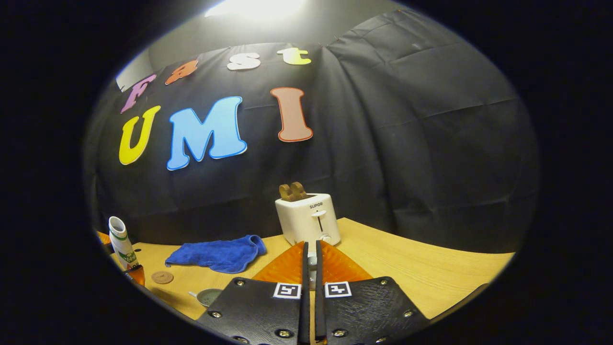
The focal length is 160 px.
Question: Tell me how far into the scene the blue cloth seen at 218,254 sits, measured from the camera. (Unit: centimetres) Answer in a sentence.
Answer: The camera sees the blue cloth seen at 218,254 at a depth of 35.8 cm.

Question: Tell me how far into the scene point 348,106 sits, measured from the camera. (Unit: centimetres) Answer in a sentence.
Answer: The camera sees point 348,106 at a depth of 64.0 cm.

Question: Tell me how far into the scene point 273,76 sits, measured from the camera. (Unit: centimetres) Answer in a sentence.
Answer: The camera sees point 273,76 at a depth of 65.1 cm.

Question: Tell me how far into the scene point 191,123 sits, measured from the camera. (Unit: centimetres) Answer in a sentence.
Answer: The camera sees point 191,123 at a depth of 47.6 cm.

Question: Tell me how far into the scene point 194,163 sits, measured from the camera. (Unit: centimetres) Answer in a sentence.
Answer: The camera sees point 194,163 at a depth of 48.1 cm.

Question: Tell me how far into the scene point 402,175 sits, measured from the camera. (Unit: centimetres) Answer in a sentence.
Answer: The camera sees point 402,175 at a depth of 45.1 cm.

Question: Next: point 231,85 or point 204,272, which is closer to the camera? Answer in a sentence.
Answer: When point 231,85 and point 204,272 are compared by distance to the camera, the closer is point 204,272.

